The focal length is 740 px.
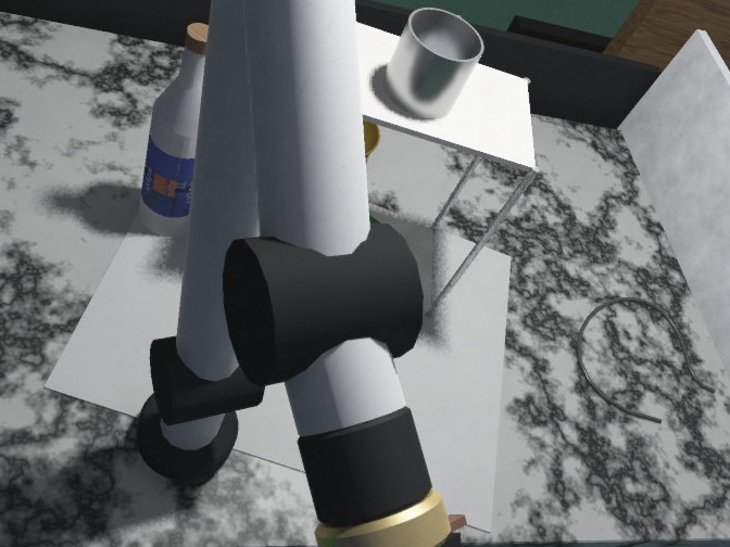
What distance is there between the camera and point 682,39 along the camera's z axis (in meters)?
2.148

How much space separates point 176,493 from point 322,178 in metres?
0.522

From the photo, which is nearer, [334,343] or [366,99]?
[334,343]

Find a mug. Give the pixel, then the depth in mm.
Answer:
(427, 71), 756 mm

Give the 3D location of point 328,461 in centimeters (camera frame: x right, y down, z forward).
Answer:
(-1.9, 9.9, 38.8)

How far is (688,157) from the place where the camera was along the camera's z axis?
130.2 cm

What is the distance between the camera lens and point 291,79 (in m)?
0.389

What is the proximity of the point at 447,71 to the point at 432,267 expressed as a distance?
39.9 centimetres

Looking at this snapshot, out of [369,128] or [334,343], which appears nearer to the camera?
[334,343]

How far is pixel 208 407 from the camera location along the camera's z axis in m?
0.685

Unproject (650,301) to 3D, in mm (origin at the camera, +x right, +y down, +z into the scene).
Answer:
(467, 45, 1216)

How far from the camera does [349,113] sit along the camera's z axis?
40.2 cm

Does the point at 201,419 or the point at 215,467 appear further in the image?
the point at 215,467

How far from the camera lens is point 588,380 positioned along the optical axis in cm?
106.7

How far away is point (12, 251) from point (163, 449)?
32.5cm

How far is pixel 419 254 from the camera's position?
109.6 cm

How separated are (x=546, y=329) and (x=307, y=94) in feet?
2.612

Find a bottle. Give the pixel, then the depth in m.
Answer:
[174, 142], 0.844 m

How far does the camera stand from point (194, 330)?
63.6cm
